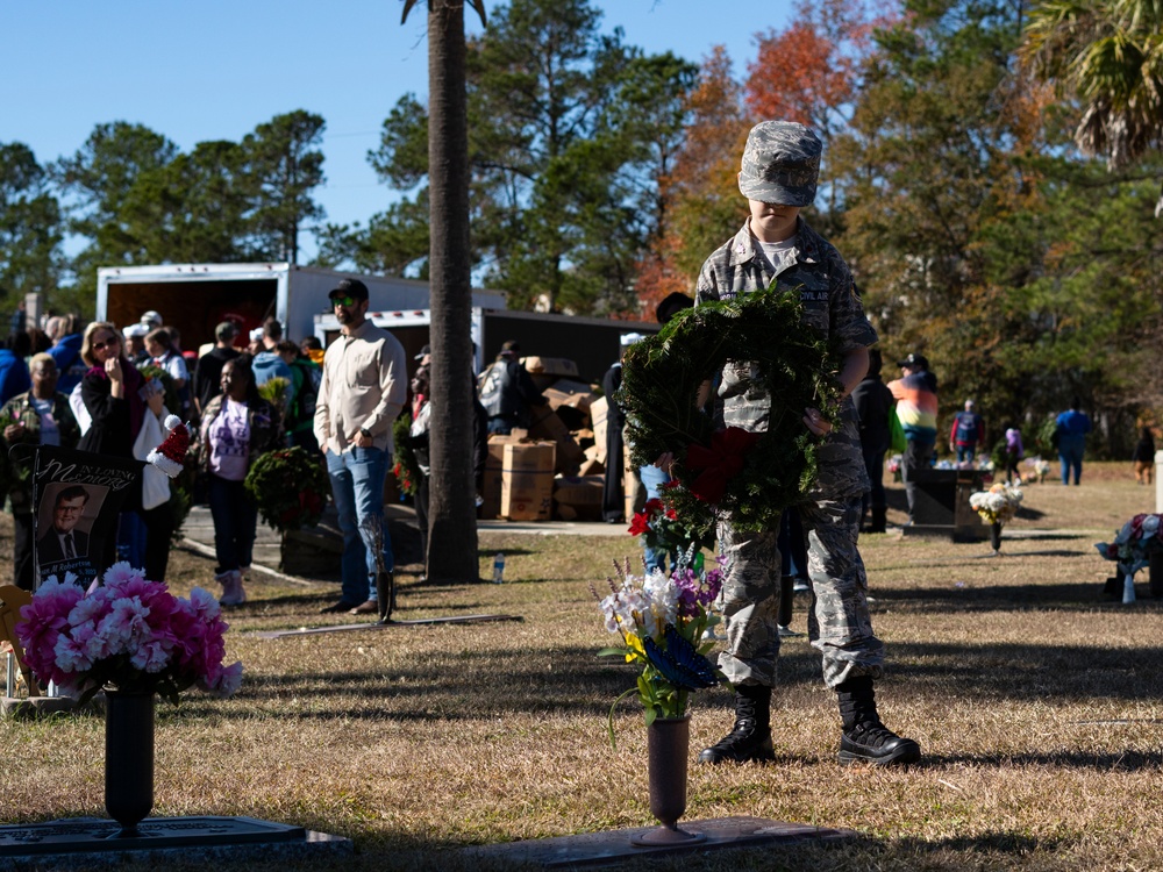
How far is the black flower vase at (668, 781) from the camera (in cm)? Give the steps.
Edges: (656, 718), (670, 847)
Actual span ≈ 35.8 cm
Span in the image = √((670 - 656)² + (847 - 718)²) = 130 px
Focal length ≈ 1570 px
Depth = focal length · actual span / span in the image = 1570 · 35.8 / 130 = 432.4 cm
